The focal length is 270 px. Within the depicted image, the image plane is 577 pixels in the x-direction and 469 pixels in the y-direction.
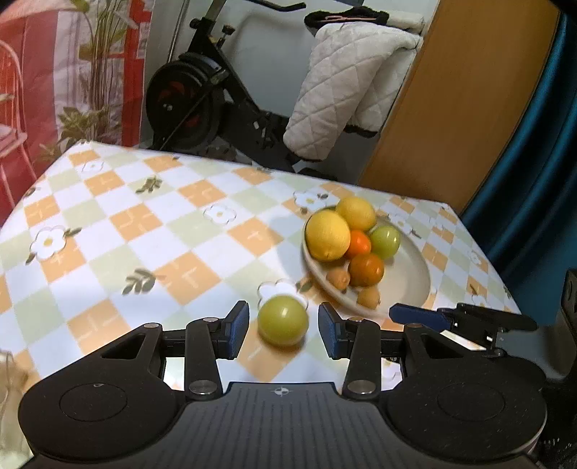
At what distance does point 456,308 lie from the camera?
0.205 m

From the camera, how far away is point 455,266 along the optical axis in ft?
1.403

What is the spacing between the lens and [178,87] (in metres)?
1.012

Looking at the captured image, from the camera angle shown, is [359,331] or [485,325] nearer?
[359,331]

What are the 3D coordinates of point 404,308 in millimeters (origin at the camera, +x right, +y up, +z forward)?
(108, -57, 215)

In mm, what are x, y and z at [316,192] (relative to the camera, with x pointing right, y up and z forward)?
(62, 91, 468)

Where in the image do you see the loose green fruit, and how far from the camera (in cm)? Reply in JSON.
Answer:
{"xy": [283, 319], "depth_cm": 22.8}

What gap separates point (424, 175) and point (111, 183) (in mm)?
710

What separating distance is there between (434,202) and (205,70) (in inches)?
39.59

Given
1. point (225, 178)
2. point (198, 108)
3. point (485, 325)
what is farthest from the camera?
point (198, 108)

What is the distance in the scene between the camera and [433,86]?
0.486 m

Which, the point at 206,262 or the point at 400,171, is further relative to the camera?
the point at 400,171

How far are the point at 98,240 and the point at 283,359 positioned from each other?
0.249 m

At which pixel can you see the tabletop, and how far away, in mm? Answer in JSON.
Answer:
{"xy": [152, 231], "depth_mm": 306}

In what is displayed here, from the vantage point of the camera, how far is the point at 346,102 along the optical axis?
0.698 m

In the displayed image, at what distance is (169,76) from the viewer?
99.2 cm

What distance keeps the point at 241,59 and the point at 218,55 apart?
11.67 inches

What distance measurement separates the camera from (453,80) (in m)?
0.455

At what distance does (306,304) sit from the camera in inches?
11.63
